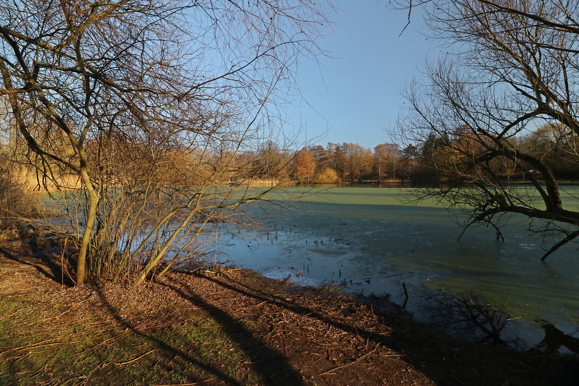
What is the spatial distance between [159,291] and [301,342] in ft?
6.44

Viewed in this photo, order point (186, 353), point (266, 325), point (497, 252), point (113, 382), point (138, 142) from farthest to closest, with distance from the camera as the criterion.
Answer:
1. point (497, 252)
2. point (138, 142)
3. point (266, 325)
4. point (186, 353)
5. point (113, 382)

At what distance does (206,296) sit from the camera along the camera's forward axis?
147 inches

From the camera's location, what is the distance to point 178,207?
3689 mm

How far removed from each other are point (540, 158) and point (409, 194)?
2706 millimetres

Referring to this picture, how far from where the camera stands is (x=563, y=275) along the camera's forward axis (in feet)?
18.4

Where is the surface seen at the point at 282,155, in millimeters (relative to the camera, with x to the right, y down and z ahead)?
(-92, -473, 3801)

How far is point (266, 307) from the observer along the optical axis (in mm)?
3521

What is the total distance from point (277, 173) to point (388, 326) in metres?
2.17

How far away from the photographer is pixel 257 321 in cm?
314

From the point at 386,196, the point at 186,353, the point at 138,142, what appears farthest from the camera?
the point at 386,196

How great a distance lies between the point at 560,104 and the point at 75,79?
5319 millimetres

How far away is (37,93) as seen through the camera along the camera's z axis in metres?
2.90

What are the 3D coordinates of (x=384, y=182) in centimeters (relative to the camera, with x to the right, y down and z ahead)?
(1083, -124, 3444)

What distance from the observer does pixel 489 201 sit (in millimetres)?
5504

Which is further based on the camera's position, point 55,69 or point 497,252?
point 497,252

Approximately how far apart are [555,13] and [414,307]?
410cm

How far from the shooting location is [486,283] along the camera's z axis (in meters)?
5.28

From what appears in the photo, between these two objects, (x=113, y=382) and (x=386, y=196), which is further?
(x=386, y=196)

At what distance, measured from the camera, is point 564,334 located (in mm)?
3637

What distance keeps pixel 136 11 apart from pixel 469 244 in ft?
28.2

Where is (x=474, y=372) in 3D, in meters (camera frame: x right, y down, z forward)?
(1.58, 1.54, 2.58)

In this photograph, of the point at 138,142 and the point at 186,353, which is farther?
the point at 138,142
